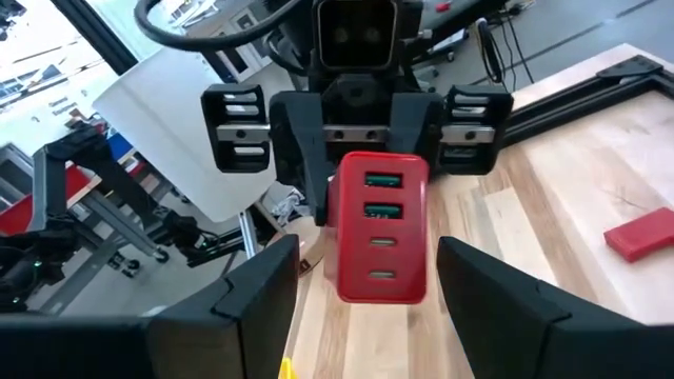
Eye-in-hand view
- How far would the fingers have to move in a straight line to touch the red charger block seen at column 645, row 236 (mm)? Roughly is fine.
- 381 millimetres
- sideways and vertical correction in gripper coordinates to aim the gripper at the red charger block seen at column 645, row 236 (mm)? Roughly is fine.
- 300 millimetres to the right / 106 millimetres down
